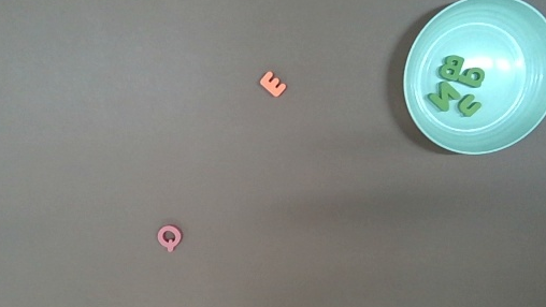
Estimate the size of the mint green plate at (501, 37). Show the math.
Actual span ≈ 19.5 cm
Edge pixels: (429, 21), (534, 126)
Span in pixels = √((534 − 429)² + (126 − 21)²) = 148 px
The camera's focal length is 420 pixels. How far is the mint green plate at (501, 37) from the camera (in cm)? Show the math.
Depth = focal length × actual span / span in pixels = 420 × 19.5 / 148 = 55.3 cm
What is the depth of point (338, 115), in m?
0.565
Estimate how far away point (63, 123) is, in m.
0.575
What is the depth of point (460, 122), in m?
0.557
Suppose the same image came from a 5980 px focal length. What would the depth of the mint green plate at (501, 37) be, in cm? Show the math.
Depth = focal length × actual span / span in pixels = 5980 × 19.5 / 148 = 787.9 cm
